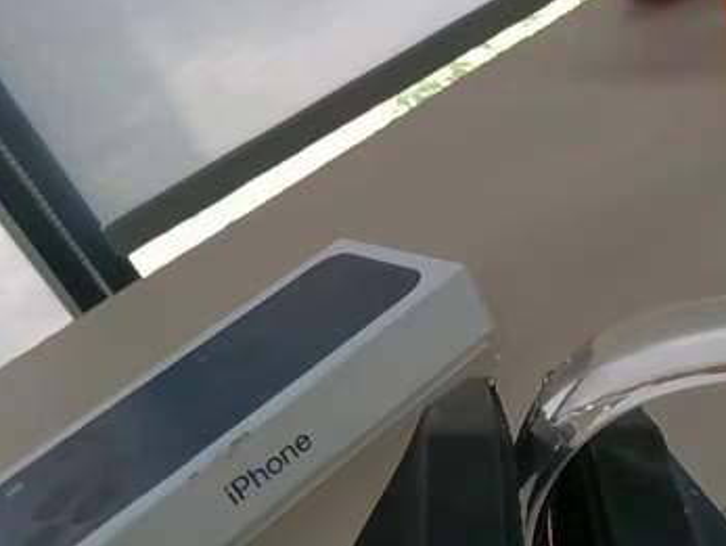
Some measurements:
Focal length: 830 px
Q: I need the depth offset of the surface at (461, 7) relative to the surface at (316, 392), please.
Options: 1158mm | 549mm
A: 549mm
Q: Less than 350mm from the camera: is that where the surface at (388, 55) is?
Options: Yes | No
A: No
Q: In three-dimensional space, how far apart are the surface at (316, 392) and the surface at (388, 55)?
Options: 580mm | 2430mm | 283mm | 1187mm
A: 580mm
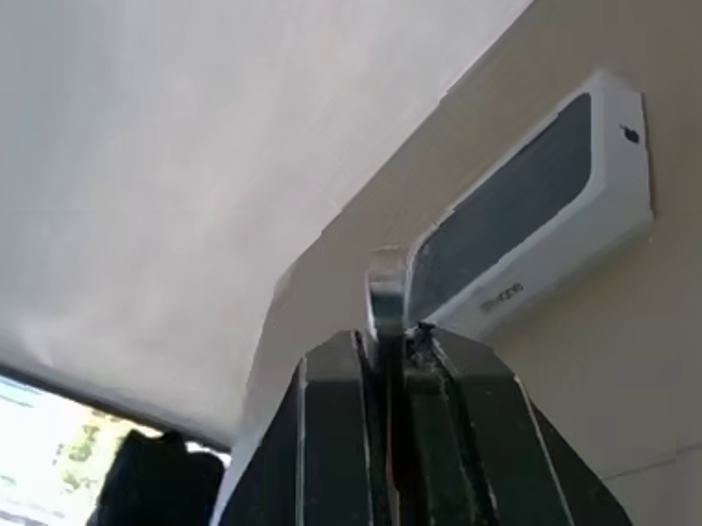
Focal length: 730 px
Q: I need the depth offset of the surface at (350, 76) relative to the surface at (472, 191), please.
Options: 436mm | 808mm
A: 436mm
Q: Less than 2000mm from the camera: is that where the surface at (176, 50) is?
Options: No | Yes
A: Yes
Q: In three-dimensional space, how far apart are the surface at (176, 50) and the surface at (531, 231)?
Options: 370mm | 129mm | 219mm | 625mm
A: 625mm
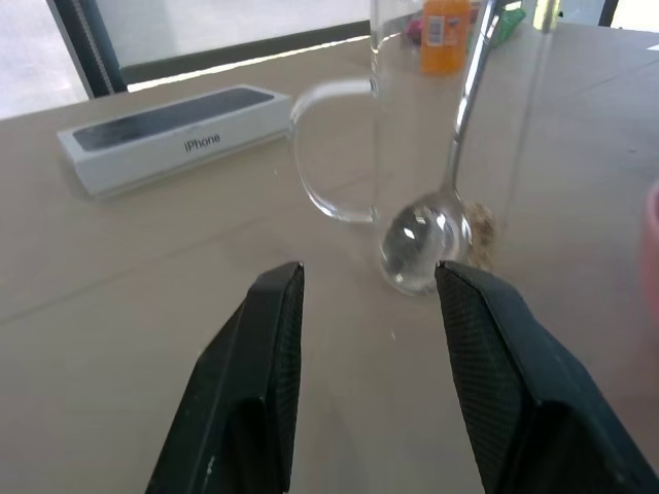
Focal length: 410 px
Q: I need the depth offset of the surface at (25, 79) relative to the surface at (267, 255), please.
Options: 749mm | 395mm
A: 395mm
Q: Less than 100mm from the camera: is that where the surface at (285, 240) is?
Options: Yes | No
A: No
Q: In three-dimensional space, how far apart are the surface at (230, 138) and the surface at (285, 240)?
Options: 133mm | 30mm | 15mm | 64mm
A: 133mm
